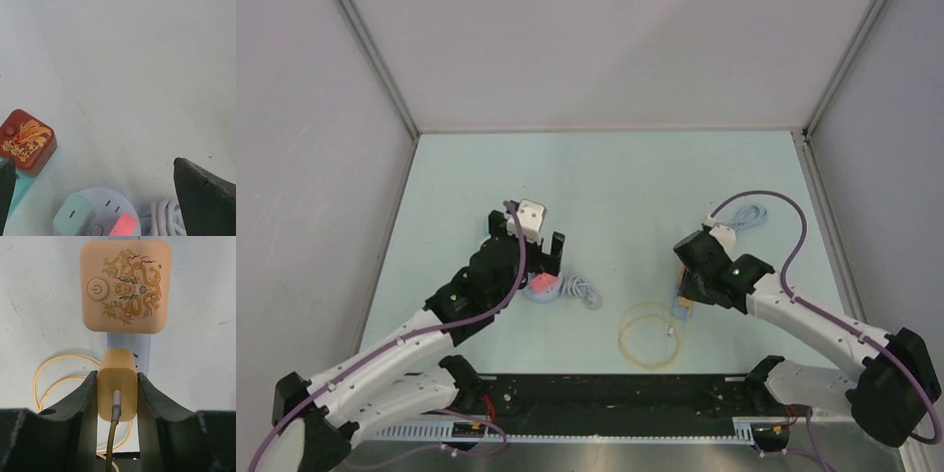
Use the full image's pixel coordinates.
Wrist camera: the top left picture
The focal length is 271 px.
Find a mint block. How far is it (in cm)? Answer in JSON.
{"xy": [73, 215], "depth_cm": 27.4}
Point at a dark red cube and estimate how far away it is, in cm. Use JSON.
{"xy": [23, 141], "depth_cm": 29.4}
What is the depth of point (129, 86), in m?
0.417
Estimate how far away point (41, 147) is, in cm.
29.5
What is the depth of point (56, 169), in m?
0.371
